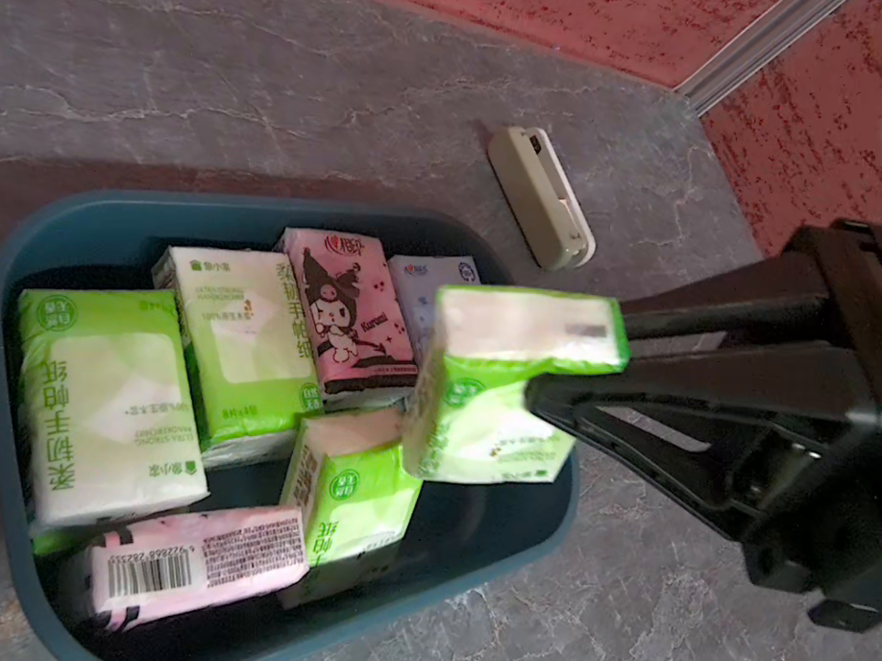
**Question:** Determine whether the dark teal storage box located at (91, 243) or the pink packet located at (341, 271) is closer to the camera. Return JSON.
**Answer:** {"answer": "dark teal storage box"}

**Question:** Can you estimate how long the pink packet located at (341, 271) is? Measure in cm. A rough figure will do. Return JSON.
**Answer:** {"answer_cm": 7}

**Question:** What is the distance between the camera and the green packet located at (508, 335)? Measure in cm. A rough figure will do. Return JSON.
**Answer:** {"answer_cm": 18}

